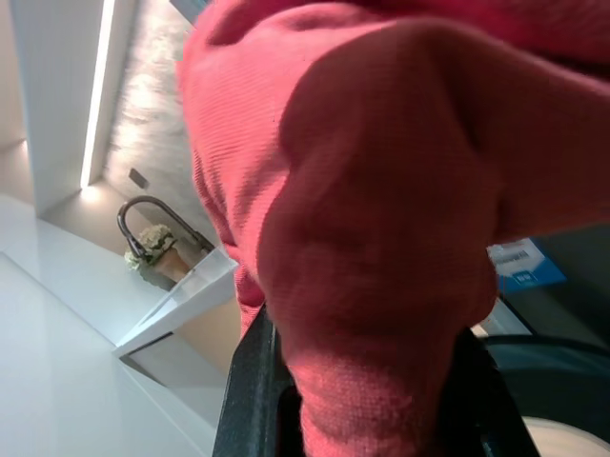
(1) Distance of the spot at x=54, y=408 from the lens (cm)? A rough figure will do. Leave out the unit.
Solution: 142
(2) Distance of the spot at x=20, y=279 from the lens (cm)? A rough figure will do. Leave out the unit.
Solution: 145
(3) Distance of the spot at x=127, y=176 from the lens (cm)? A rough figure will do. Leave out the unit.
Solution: 150
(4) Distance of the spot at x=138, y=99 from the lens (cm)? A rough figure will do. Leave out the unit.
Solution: 118
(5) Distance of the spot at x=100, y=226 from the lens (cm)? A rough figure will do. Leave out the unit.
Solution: 159
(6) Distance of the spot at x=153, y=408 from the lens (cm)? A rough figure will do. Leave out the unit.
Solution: 158
